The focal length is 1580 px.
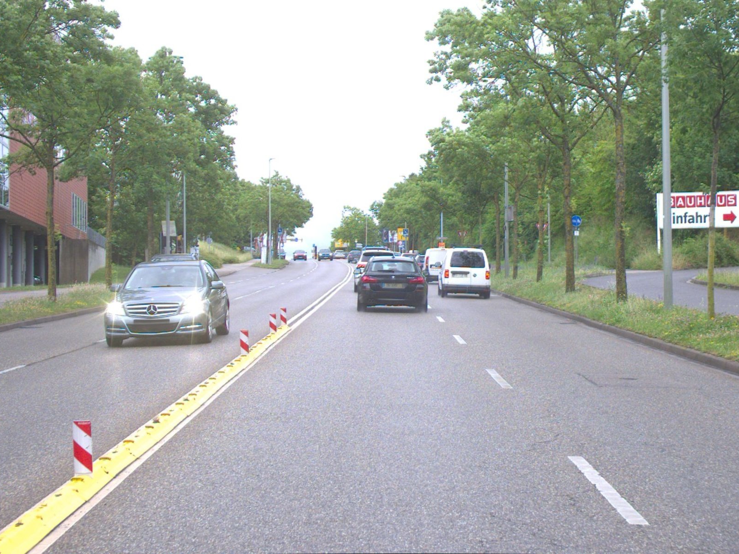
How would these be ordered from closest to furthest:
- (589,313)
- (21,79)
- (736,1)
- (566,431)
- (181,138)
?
(566,431) < (736,1) < (21,79) < (589,313) < (181,138)

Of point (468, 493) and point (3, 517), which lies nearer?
point (3, 517)

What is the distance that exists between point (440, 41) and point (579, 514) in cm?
3946

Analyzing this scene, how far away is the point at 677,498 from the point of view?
33.7 ft

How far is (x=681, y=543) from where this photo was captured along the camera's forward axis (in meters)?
8.49

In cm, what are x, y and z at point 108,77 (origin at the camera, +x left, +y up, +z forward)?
(626, 476, 3805)

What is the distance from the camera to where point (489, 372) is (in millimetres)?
20183

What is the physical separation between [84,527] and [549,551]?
2.93m

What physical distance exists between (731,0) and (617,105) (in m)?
19.6

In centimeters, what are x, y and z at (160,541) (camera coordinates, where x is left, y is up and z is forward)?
(110, -139, 838)

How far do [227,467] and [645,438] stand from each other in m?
4.11

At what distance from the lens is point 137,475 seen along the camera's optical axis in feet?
35.1

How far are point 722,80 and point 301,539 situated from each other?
18920 millimetres

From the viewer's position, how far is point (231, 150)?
216ft

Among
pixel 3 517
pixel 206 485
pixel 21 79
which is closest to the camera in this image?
pixel 3 517

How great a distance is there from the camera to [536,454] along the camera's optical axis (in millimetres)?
12101

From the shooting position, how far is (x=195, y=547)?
822 cm

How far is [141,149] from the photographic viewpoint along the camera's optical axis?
184ft

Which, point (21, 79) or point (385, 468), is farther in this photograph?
point (21, 79)

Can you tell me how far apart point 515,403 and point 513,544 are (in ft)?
26.5

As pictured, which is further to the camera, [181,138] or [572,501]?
[181,138]

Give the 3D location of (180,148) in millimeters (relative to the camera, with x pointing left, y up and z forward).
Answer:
(6722, 4542, 56433)

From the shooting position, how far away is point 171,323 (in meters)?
27.0
